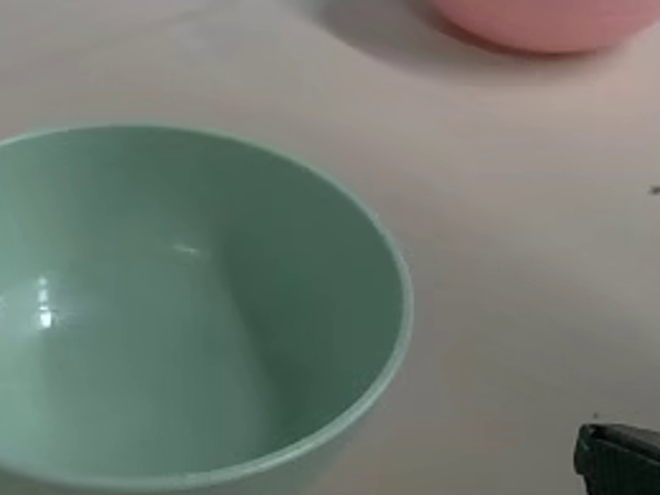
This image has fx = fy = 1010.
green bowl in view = yep
